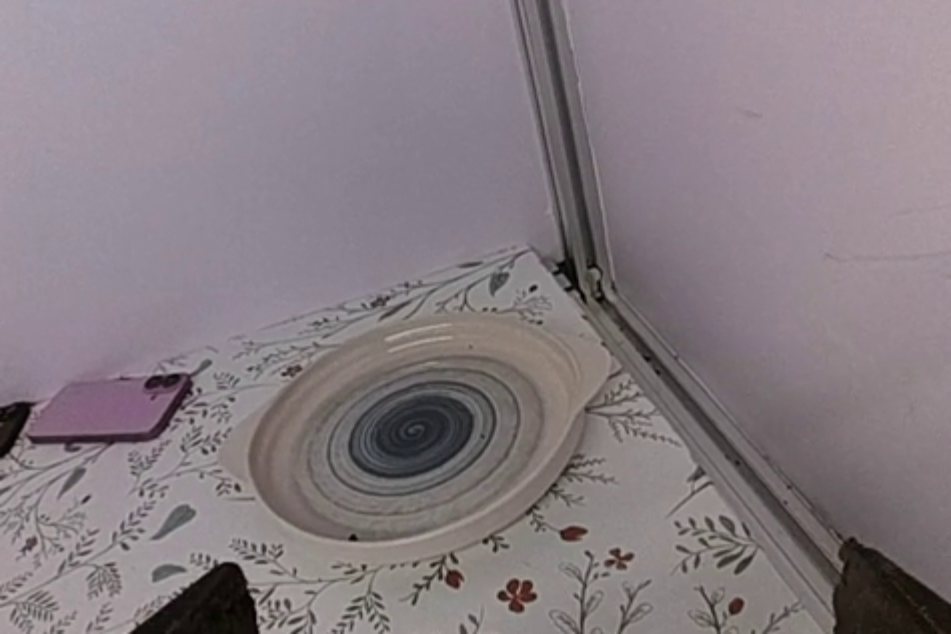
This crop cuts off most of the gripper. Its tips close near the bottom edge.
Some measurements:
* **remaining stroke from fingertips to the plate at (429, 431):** 22.0 cm
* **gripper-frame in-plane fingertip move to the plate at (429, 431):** 5.8 cm to the left / 14.9 cm down
